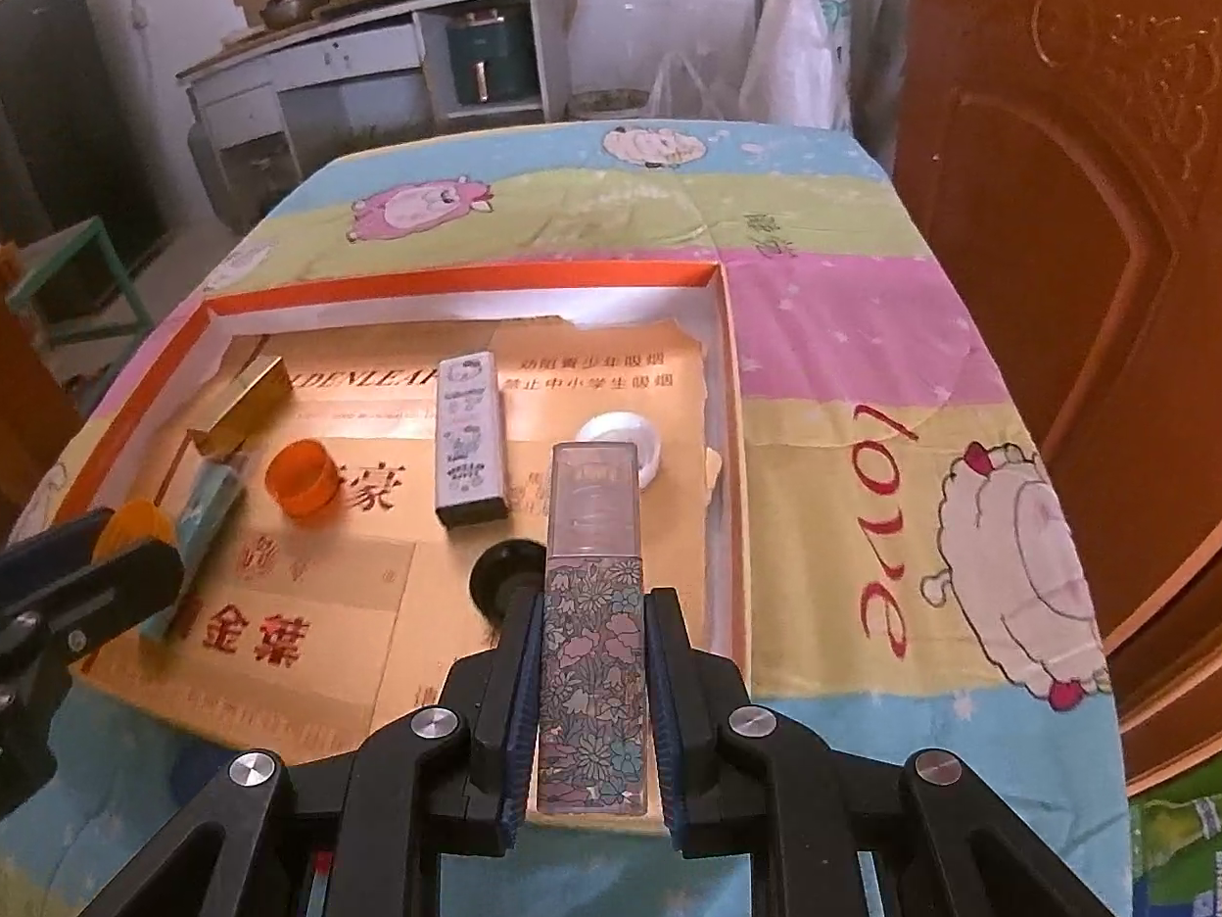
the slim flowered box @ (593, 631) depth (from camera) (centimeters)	11.2
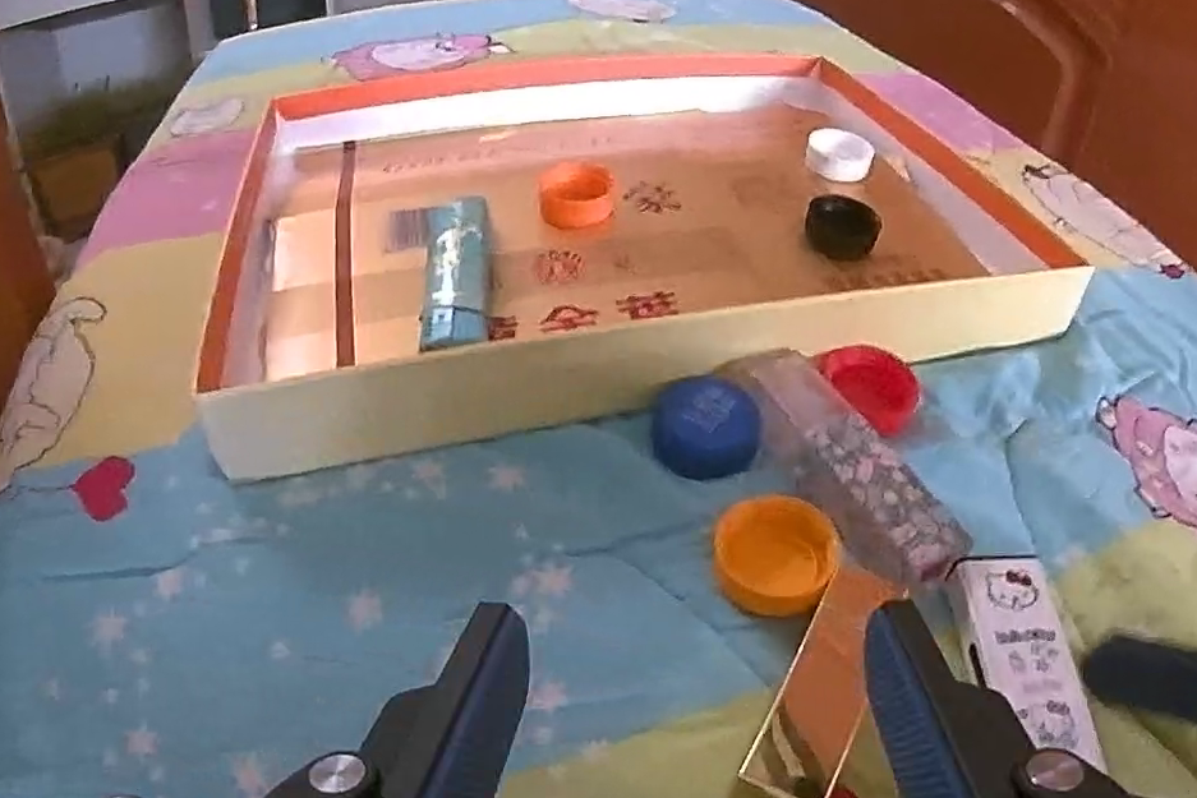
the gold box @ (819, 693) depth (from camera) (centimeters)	15.2
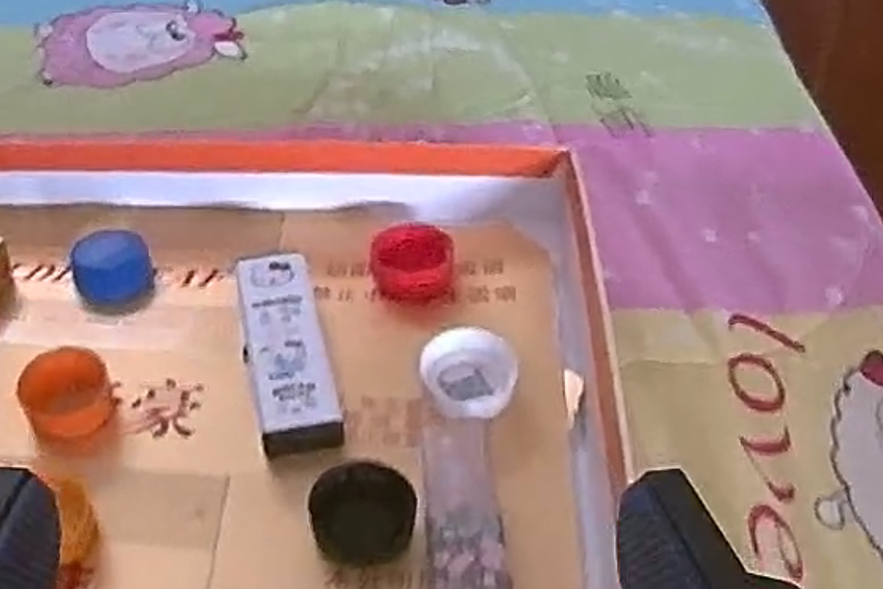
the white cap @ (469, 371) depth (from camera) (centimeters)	30.2
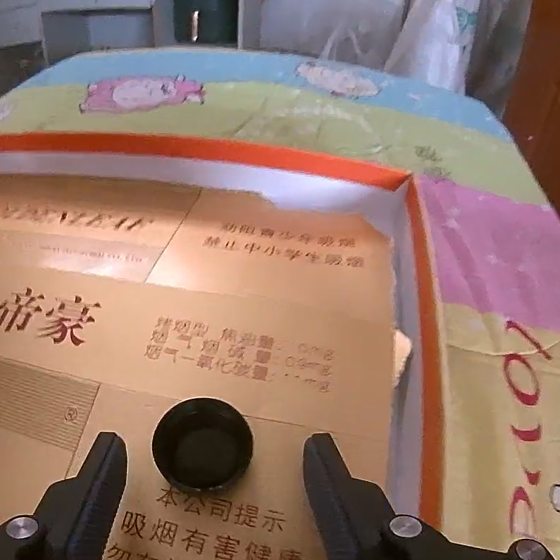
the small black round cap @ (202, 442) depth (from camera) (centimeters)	13.2
